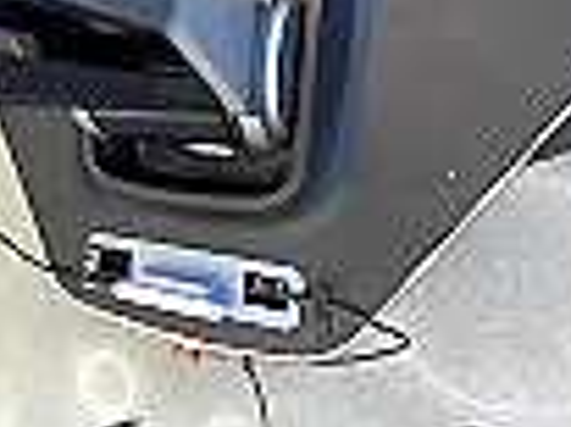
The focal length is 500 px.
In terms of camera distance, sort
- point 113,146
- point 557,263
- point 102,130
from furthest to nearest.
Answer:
1. point 557,263
2. point 113,146
3. point 102,130

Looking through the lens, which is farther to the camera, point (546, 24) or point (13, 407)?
point (13, 407)

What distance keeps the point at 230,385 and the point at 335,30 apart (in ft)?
2.18

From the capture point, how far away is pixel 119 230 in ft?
1.54

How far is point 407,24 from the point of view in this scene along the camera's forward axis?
376 mm

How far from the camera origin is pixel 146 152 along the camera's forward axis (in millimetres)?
493

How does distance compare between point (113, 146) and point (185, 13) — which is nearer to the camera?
point (185, 13)

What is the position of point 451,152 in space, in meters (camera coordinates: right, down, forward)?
(0.117, -0.044, 0.371)

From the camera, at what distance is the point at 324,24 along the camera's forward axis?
1.213 ft

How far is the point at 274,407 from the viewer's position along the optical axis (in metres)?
0.82

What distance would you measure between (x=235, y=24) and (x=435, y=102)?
0.510 ft

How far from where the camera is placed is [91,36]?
30.3cm

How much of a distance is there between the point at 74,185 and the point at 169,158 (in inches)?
3.93

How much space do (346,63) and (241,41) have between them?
9.4 cm

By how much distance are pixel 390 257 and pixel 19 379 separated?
3.244 ft

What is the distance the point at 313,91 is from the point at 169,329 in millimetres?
246

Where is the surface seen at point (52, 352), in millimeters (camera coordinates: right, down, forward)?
(-485, 290, 1000)

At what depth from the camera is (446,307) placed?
0.70 metres

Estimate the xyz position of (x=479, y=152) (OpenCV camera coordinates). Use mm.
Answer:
(134, -43, 367)

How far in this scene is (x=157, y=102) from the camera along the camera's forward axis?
0.931 feet

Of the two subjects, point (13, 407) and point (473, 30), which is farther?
point (13, 407)

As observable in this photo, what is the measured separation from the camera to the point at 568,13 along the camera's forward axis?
349 mm

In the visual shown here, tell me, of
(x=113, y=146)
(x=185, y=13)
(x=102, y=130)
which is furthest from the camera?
(x=113, y=146)
